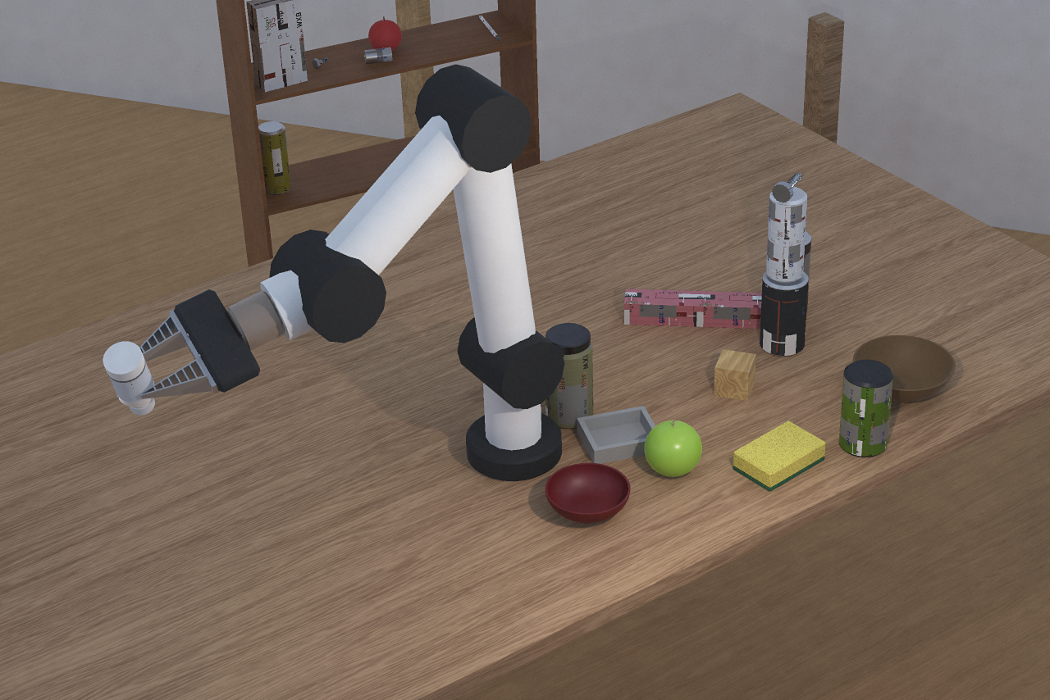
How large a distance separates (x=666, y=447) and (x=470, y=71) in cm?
57.4

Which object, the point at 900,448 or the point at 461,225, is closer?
the point at 461,225

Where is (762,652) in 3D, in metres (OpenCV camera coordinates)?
(0.443, 0.563, 3.738)

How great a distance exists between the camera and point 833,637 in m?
3.767

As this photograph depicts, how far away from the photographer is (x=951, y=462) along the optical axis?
4214 mm

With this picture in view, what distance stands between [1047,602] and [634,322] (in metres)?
1.272

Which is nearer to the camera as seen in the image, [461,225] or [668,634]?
[461,225]

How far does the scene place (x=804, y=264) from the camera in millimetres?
2976

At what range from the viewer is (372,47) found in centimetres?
382.0

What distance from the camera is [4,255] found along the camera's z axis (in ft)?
16.586

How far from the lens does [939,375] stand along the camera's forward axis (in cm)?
286.1

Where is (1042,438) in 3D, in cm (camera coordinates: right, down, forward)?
(110.2, 19.0, 427.5)

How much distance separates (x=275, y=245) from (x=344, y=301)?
2743 mm

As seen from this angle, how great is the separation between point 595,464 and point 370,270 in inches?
19.33

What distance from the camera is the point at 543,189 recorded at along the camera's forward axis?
3.393 m

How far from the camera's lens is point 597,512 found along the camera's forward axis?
2590 mm

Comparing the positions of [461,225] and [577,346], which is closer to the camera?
[461,225]
